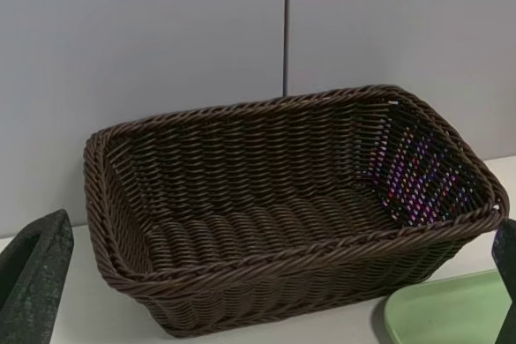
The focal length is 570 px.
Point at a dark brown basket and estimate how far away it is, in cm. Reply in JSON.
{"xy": [279, 207], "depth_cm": 54.8}
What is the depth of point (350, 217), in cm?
53.3
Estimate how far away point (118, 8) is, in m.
0.43
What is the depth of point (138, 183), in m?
0.51
